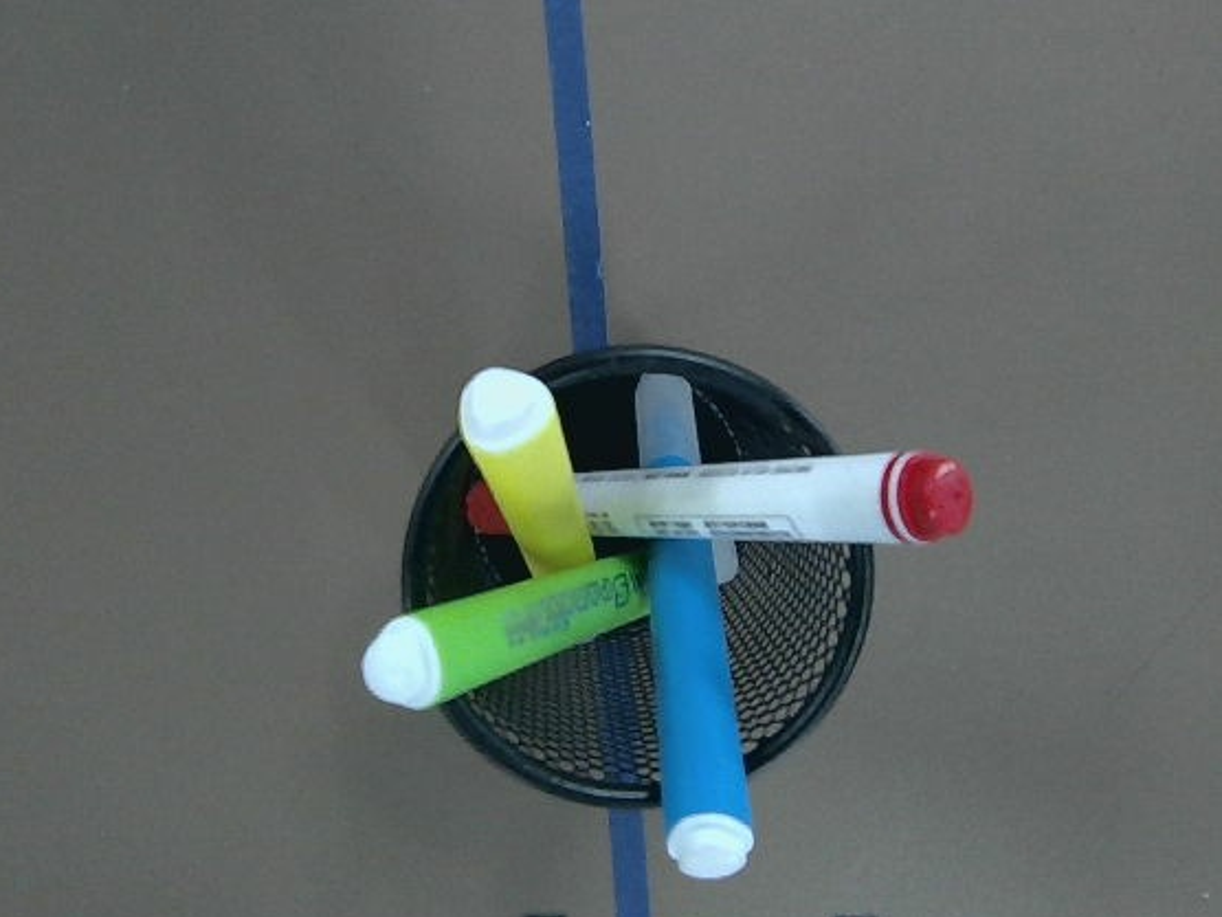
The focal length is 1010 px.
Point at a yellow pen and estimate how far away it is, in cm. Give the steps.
Position in the image: (510, 429)
Opposite edges: (486, 481), (568, 457)
Size in the image = sqrt((568 - 486)^2 + (481 - 457)^2) = 85 px
Physical size: about 1.5 cm
Distance = focal length * physical size / size in the image = 1010 * 1.5 / 85 = 17.8 cm
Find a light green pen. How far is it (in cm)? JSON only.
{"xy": [447, 649], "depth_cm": 16.8}
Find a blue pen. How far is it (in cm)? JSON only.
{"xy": [702, 750], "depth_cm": 17.5}
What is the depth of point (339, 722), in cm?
28.9
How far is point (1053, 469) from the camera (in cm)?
29.6
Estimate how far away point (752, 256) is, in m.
0.28
